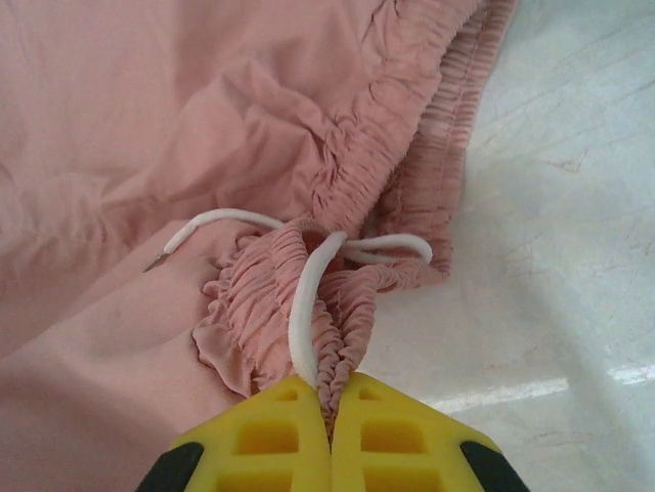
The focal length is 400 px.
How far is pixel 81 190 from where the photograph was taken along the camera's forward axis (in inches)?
11.60

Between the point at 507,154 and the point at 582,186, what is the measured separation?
0.04 meters

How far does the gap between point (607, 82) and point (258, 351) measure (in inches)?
7.15

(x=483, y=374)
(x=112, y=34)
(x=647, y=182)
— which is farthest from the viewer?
(x=112, y=34)

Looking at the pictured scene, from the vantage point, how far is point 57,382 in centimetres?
17.2

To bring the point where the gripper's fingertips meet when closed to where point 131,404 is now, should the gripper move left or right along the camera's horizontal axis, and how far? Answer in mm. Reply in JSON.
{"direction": "left", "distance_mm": 76}

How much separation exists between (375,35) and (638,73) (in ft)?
0.37

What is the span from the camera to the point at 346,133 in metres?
0.19

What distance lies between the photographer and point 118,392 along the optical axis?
157 millimetres

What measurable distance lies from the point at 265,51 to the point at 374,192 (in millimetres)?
104

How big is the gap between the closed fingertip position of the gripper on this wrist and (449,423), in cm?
3.3

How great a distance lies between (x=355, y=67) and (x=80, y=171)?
0.765 ft

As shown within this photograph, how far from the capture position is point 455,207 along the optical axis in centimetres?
19.8

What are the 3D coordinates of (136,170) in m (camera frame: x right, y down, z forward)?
(-0.133, -0.055, 0.287)

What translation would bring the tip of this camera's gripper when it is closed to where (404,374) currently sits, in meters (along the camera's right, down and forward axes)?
(0.045, 0.038, 0.136)

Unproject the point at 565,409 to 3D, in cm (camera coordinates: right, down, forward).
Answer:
(12.1, 8.0, 19.8)

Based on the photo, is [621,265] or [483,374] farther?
[483,374]

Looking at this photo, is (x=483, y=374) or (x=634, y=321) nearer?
(x=634, y=321)

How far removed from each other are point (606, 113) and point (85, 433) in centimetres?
26.6

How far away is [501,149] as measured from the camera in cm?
19.1

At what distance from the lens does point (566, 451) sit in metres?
0.20

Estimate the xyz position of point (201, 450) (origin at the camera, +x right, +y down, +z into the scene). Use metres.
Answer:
(-0.019, 0.031, 0.061)

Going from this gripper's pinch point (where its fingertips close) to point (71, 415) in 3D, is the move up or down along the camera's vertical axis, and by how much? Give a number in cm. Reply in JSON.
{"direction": "down", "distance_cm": 3.8}

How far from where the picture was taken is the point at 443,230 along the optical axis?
195mm

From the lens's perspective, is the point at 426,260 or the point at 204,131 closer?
the point at 426,260

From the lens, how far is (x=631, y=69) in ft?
0.55

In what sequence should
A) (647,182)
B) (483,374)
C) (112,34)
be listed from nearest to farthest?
(647,182) → (483,374) → (112,34)
